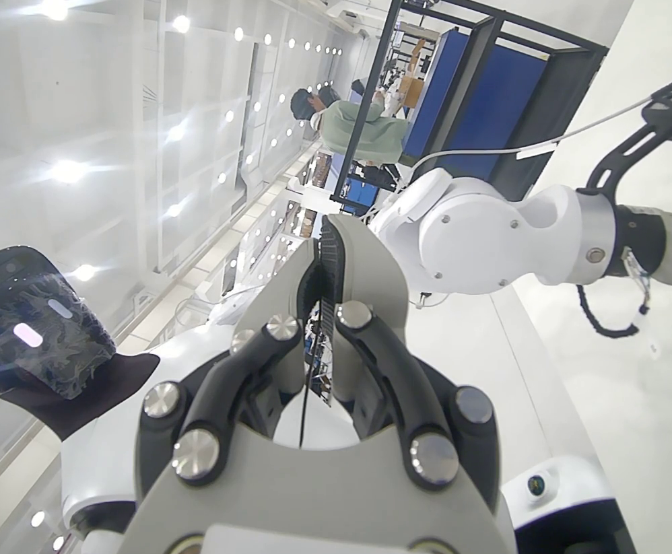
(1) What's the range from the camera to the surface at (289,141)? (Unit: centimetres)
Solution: 630.9 centimetres
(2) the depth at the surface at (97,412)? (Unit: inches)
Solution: 16.2 inches
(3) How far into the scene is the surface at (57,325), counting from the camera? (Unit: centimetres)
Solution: 39.6 centimetres
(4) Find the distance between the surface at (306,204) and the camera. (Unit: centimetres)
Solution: 600.5 centimetres
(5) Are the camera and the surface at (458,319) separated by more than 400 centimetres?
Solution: No
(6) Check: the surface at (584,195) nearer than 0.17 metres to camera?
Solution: No
